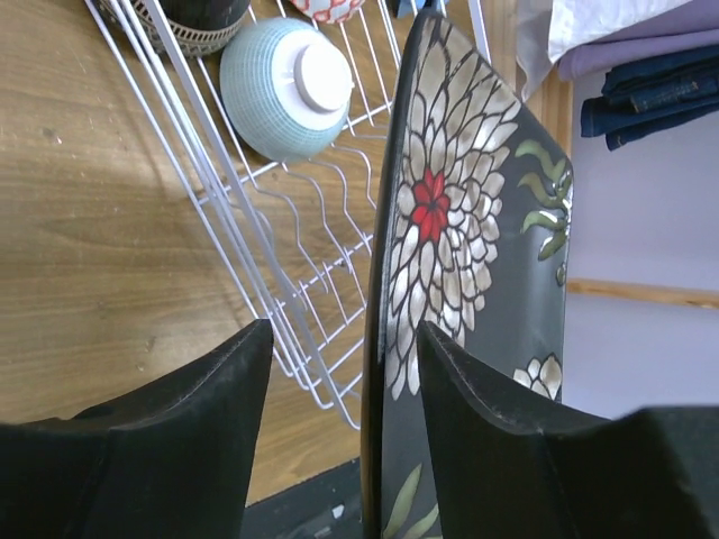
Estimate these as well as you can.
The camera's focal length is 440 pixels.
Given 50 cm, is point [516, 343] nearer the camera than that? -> Yes
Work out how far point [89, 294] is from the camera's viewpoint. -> Roughly 29.4 cm
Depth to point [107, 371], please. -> Roughly 30.5 cm
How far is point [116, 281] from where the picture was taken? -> Roughly 30.5 cm
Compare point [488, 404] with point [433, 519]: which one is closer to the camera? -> Point [488, 404]
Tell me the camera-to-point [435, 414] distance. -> Roughly 11.5 cm
